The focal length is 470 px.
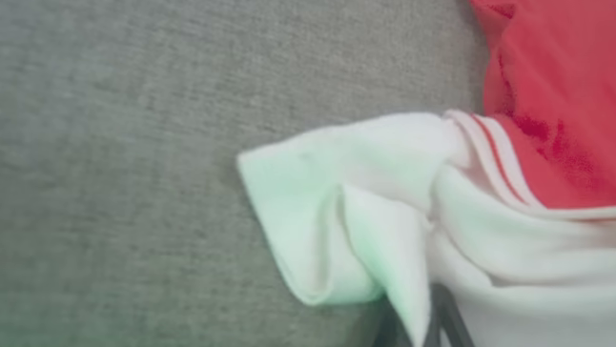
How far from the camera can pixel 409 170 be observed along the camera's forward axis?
0.098 m

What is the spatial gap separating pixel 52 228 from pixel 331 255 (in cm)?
4.7

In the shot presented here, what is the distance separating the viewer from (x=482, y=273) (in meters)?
0.089

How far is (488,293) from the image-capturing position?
8.5 centimetres

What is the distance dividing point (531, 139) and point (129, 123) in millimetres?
91

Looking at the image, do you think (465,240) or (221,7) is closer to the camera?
(465,240)

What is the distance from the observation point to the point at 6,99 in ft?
0.329

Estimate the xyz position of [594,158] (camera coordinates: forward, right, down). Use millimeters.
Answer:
(114, 75, -5)

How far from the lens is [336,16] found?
0.434 feet

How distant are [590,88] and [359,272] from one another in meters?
0.105

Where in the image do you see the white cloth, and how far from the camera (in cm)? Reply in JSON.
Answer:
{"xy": [329, 204], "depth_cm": 9.7}

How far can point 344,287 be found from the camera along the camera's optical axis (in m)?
0.092

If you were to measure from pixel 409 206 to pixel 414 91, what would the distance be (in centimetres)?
4.2

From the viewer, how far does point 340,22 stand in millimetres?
131

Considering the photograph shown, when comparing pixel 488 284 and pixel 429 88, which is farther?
pixel 429 88

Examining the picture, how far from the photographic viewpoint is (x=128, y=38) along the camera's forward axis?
113mm

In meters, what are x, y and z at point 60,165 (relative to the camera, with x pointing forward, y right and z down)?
(0.096, -0.043, -0.001)

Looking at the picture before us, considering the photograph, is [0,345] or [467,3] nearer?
[0,345]
